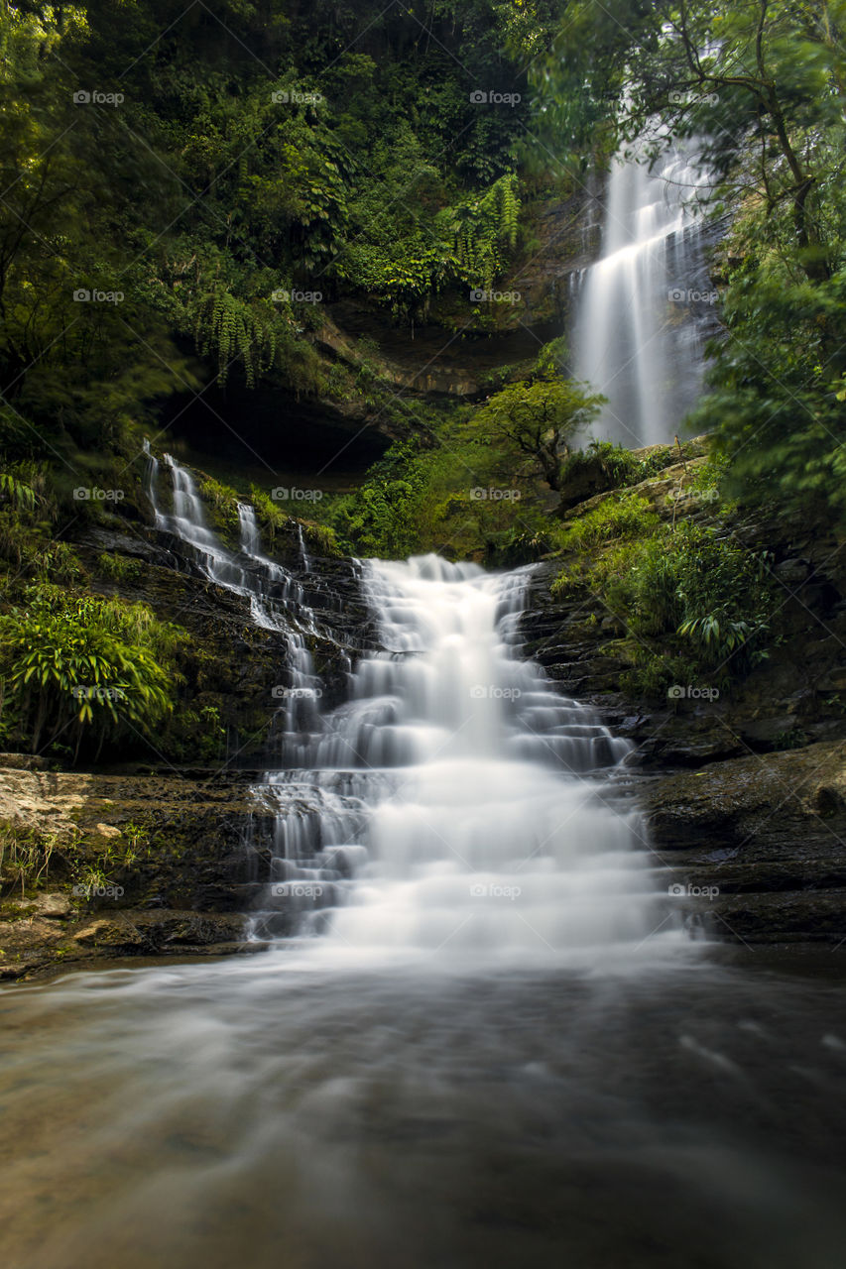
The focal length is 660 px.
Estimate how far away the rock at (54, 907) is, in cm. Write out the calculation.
Edge pixels: (34, 906), (71, 904)
True size ~ 26.9 cm
Size in the image = sqrt((71 - 34)**2 + (906 - 904)**2) = 37 px
Depth = focal length * true size / size in the image = 660 * 26.9 / 37 = 479.8 cm
